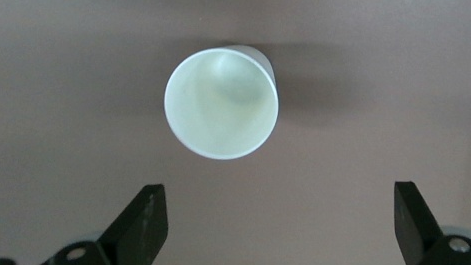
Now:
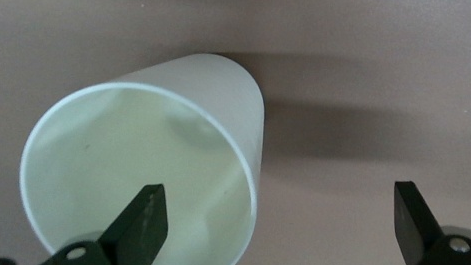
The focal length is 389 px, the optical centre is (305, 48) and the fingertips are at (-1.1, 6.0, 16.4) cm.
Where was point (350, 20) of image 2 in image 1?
[327, 24]
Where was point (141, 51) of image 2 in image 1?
[196, 45]
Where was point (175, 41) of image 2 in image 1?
[216, 38]
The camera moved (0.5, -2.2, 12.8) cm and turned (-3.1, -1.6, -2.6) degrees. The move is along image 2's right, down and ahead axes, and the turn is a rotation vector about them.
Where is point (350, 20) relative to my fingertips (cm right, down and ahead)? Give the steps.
Same point in image 1: (327, 24)
Lens distortion: small
Corrected for the turn = (327, 24) rotated by (3.1, 1.6, 2.6) degrees = (340, 4)
Parallax in y = 4 − 20 = -16 px
Pixels from centre = 4 − 48 = -44 px
Depth = (focal length × move down − pixels from centre × move ahead) ÷ parallax = (389 × (-2.2) − (-44) × 12.8) ÷ (-16) = (-855.8 − (-563.2)) ÷ (-16) = -292.6 ÷ (-16) = 18.3 cm
Right of the camera = (x − centre x) × depth ÷ focal length = (350 − 305) × 18.3 ÷ 389 = 2.1 cm
Down from the camera = (y − centre y) × depth ÷ focal length = (20 − 48) × 18.3 ÷ 389 = -1.3 cm
From the fingertips = (right, down, depth) − fingertips = (2.1, -1.3, 18.3) − (-1.1, 6.0, 16.4) = (3.2, -7.3, 1.9) cm
Would closing now pinch that exact spot? no
